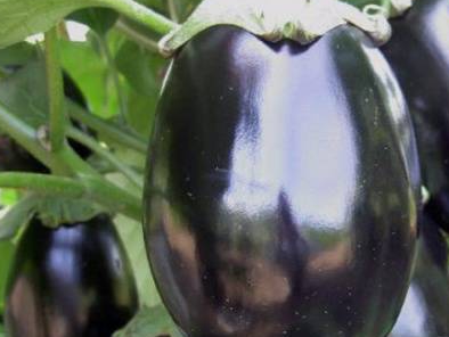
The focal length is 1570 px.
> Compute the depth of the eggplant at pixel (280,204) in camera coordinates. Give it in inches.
About 22.9 in.
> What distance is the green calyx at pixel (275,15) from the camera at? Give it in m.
About 0.601 m.
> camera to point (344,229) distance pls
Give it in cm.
About 58.9 cm.
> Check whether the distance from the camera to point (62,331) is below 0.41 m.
No.
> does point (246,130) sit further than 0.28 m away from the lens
Yes.
